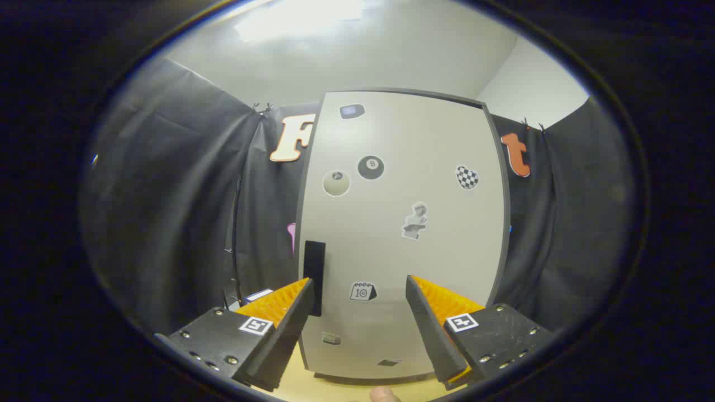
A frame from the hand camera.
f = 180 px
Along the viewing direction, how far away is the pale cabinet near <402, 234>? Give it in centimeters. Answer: 28.1 cm
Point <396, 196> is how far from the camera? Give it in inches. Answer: 11.5 in
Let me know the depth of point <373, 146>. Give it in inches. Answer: 12.3 in
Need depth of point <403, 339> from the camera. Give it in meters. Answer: 0.251 m
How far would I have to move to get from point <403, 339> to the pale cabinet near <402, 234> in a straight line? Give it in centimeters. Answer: 23.7 cm
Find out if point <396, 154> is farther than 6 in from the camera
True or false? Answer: True
